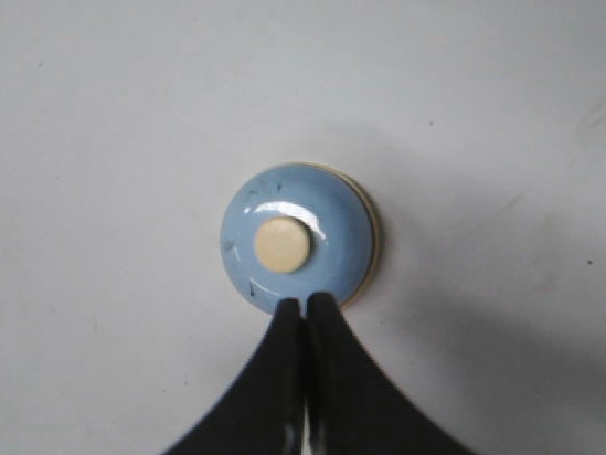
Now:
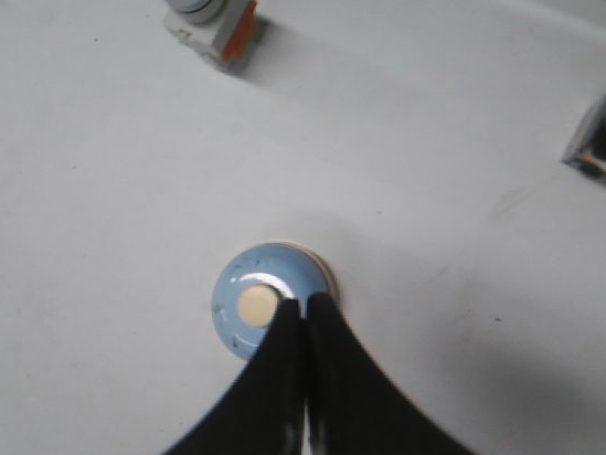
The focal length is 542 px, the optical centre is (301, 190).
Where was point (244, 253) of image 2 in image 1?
[261, 175]
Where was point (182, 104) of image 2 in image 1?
out of view
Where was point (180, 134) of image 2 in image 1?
[173, 24]
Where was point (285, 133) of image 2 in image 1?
[310, 20]
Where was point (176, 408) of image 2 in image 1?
[180, 365]
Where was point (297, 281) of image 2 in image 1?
[331, 213]
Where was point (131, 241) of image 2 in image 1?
[117, 163]
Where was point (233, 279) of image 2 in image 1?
[247, 210]
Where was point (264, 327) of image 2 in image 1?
[289, 271]
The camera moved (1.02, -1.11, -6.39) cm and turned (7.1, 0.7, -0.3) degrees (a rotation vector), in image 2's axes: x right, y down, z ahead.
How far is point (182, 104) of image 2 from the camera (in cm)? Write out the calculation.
In image 1: out of view, so can't triangulate
Depth by eye: about 31.3 cm
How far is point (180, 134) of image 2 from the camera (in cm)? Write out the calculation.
In image 1: (173, 24)
Lens distortion: small
With the camera's turn undone = (173, 24) rotated by (-7.1, -0.7, 0.3) degrees = (171, 94)
Parallax in y = 94 - 134 = -40 px
Pixels from centre = 94 - 190 = -96 px
Depth = (focal length * move down - pixels from centre * move ahead) / parallax = (542 * (-1.11) - (-96) * (-6.39)) / (-40) = (-601.62 - 613.44) / (-40) = -1215.06 / (-40) = 30.4 cm
